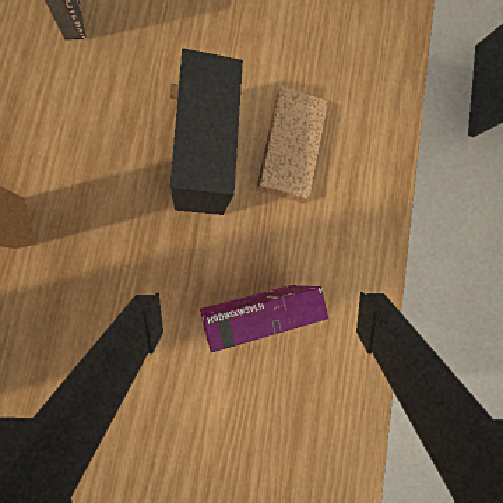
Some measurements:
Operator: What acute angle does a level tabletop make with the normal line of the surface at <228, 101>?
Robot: roughly 90 degrees
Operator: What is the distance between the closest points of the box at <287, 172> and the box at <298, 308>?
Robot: roughly 7.5 cm
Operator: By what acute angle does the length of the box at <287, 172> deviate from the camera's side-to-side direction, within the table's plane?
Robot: roughly 78 degrees
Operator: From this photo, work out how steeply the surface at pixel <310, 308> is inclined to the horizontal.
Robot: roughly 0 degrees
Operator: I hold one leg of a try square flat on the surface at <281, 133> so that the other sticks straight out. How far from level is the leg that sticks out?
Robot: roughly 90 degrees
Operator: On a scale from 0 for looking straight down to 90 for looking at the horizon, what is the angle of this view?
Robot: roughly 12 degrees
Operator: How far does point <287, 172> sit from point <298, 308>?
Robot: roughly 12.0 cm
